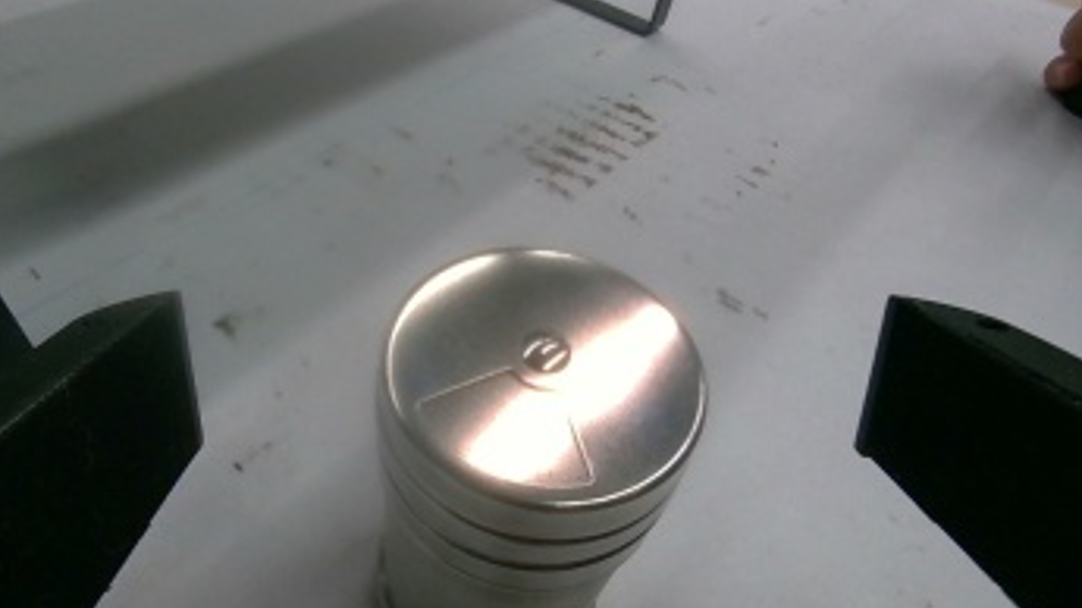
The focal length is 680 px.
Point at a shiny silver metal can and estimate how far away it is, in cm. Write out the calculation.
Pixel: (544, 390)
Edge pixels: (384, 459), (685, 459)
Size in pixels = 685 - 384 = 301 px
True size: about 3.5 cm
Depth = focal length * true size / size in pixels = 680 * 3.5 / 301 = 7.9 cm
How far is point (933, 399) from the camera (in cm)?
8.0
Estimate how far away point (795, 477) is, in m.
0.167
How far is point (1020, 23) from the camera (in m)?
0.375
